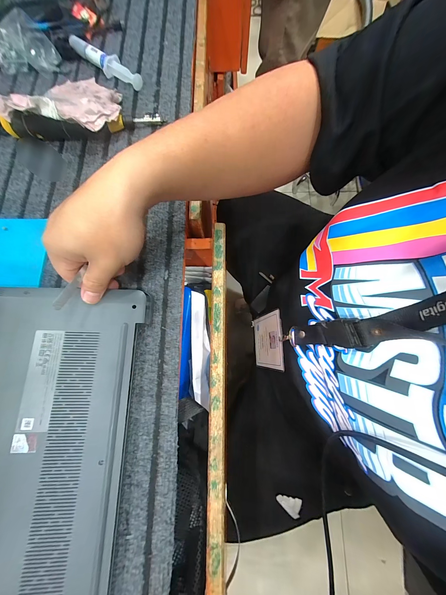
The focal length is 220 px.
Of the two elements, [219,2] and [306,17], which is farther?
[306,17]

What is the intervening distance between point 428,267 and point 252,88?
0.756 ft

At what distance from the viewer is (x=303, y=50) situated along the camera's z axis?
2.196 ft

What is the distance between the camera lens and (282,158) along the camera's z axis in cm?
24.5

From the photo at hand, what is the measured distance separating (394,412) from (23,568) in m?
0.349

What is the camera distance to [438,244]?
0.553 ft

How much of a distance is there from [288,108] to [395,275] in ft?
0.629

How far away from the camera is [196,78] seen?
1.250 feet

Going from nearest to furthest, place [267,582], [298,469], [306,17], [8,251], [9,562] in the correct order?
[9,562]
[8,251]
[298,469]
[306,17]
[267,582]

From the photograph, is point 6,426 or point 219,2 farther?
point 219,2

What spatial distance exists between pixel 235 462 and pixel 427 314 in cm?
40.3

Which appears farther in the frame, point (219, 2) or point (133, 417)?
point (219, 2)

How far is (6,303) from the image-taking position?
249 mm

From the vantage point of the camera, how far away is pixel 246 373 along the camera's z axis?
0.917 m

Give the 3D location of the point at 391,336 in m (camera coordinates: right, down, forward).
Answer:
(0.161, 0.037, 0.211)

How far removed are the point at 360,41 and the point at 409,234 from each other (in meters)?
0.183

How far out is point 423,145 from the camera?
0.181m

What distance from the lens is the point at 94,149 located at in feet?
1.121

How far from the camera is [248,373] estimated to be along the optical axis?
91.3cm

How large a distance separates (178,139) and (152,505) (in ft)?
1.179

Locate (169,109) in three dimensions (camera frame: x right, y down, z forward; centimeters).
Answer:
(-8.5, -30.1, 35.5)

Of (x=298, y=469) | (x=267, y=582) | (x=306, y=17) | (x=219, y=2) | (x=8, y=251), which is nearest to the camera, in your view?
(x=8, y=251)

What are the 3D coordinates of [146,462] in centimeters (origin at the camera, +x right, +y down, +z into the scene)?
(-8.3, 18.0, 24.1)
